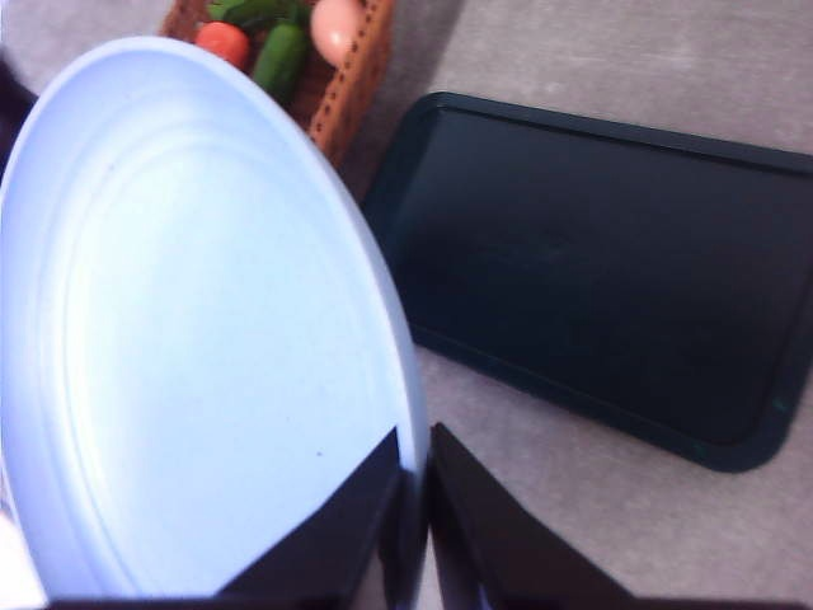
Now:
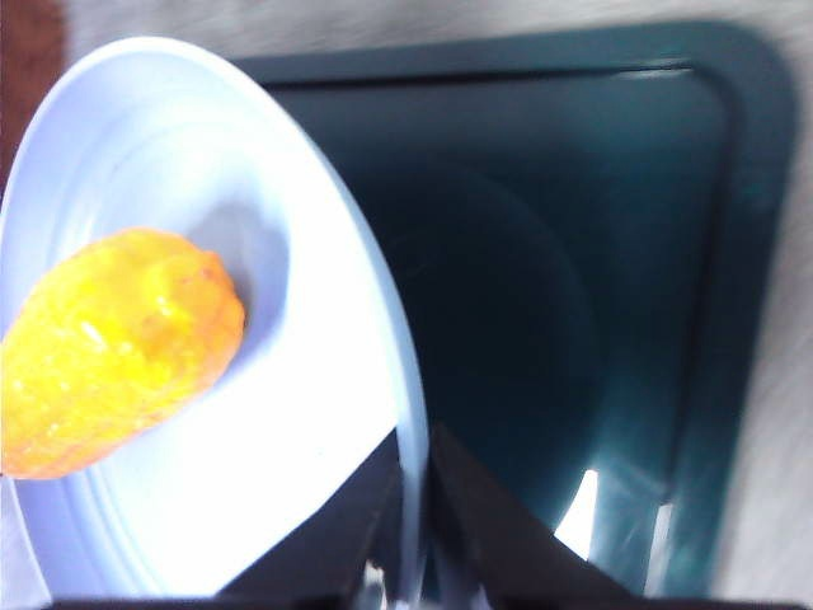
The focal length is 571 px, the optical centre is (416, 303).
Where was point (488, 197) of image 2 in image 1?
[694, 214]
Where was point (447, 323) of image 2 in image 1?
[653, 274]
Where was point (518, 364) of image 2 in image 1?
[695, 302]
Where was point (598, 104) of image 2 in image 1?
[767, 184]
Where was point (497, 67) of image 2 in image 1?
[713, 153]
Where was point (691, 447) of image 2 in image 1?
[789, 353]
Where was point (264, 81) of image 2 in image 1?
[554, 124]
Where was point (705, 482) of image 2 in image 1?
[794, 370]
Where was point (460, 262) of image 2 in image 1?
[669, 244]
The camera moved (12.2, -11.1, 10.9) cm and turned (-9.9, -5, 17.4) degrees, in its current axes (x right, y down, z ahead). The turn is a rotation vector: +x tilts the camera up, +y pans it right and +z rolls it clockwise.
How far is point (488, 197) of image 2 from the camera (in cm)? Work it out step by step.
Same point in image 1: (694, 214)
Lens distortion: small
Without the rotation = (694, 214) rotated by (9.9, 5, -17.4) degrees = (716, 6)
Disparity in x = 716 − 488 = 228 px
Pixels from centre = 716 − 416 = 300 px
Depth = (focal length × move right − pixels from centre × move ahead) ÷ disparity = (571 × 12.2 − 300 × 10.9) ÷ 228 = (6966.2 − 3270) ÷ 228 = 3696.2 ÷ 228 = 16.2 cm
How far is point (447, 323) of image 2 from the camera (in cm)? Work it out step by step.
Same point in image 1: (653, 274)
Lens distortion: small
Without the rotation = (653, 274) rotated by (9.9, 5, -17.4) degrees = (686, 87)
Disparity in x = 686 − 447 = 239 px
Pixels from centre = 686 − 416 = 270 px
Depth = (focal length × move right − pixels from centre × move ahead) ÷ disparity = (571 × 12.2 − 270 × 10.9) ÷ 239 = (6966.2 − 2943) ÷ 239 = 4023.2 ÷ 239 = 16.8 cm
